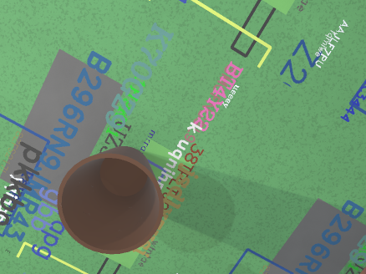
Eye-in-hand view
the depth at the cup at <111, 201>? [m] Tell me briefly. The cup at <111, 201> sits about 0.282 m away.
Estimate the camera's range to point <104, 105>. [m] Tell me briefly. Point <104, 105> sits about 0.290 m away.
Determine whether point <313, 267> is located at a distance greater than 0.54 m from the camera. nope
